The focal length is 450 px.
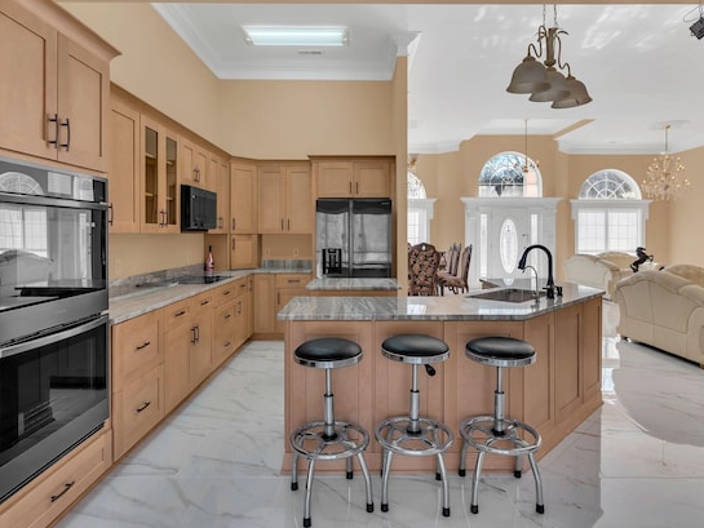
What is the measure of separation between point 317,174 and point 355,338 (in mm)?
3134

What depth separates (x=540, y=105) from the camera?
7503 mm

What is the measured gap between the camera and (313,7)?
420 cm

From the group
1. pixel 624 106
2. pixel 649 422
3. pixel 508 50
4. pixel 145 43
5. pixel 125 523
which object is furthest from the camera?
pixel 624 106

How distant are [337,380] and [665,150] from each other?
11.4m

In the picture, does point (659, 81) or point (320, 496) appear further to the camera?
point (659, 81)

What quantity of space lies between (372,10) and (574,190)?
8.21 m

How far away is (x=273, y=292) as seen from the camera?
5540mm

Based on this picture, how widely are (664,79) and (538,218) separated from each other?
15.2ft

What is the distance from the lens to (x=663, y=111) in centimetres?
768

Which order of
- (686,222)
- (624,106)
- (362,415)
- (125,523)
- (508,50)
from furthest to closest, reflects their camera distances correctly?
1. (686,222)
2. (624,106)
3. (508,50)
4. (362,415)
5. (125,523)

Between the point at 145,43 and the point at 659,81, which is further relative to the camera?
the point at 659,81

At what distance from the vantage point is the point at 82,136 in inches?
85.2

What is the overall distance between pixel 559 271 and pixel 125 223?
33.3 ft

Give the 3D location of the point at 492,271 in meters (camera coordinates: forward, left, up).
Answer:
(10.59, -3.34, -0.18)

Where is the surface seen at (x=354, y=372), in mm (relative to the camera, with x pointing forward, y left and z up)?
(2570, -16, -621)

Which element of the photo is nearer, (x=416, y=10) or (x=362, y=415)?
(x=362, y=415)

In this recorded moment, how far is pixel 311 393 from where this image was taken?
256cm

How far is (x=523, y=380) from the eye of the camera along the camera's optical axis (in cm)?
262

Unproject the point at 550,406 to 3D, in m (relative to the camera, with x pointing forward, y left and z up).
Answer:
(2.81, -1.25, -0.89)

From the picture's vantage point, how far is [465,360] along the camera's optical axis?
8.47 ft

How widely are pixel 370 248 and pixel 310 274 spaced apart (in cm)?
91

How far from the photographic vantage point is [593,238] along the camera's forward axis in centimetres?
1079
